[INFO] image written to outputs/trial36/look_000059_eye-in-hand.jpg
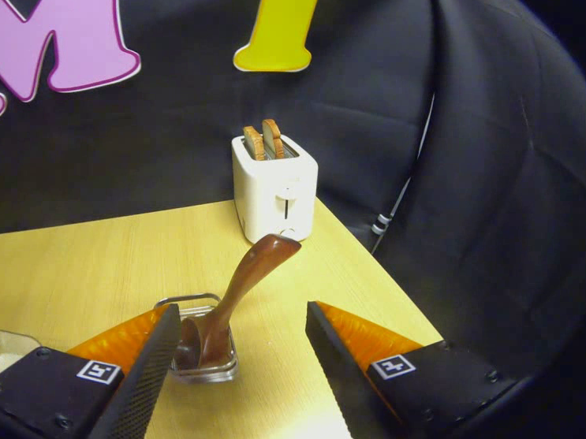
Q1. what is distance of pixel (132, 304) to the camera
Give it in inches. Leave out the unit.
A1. 12.2

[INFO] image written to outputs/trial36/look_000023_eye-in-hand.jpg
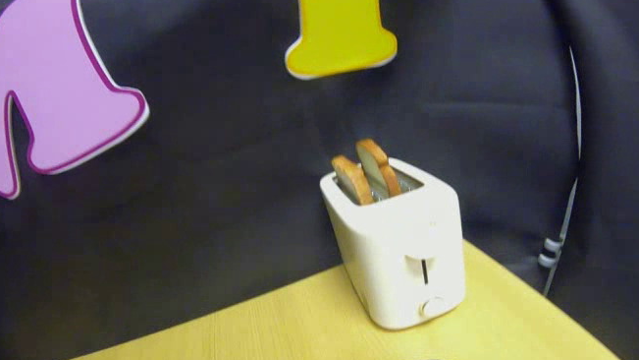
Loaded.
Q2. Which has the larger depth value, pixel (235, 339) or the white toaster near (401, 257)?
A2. pixel (235, 339)

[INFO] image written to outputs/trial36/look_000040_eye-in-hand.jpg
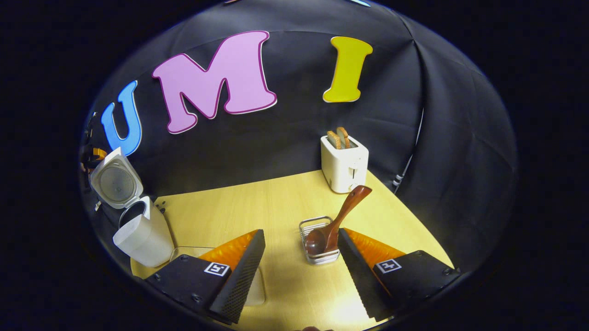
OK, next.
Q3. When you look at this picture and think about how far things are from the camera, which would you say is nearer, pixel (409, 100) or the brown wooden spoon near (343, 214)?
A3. brown wooden spoon near (343, 214)

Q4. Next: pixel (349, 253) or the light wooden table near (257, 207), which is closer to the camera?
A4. pixel (349, 253)

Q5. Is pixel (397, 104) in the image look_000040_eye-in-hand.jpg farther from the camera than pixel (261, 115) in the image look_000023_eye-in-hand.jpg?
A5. Yes.

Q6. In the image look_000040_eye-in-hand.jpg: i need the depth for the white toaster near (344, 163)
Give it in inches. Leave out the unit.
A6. 16.7

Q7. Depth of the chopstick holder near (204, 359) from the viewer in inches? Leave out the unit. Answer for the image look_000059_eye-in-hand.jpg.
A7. 7.6

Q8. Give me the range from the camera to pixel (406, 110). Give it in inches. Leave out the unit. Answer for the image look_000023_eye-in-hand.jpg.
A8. 17.1

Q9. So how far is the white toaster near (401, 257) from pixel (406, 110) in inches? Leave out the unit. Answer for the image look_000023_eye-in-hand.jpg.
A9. 9.9

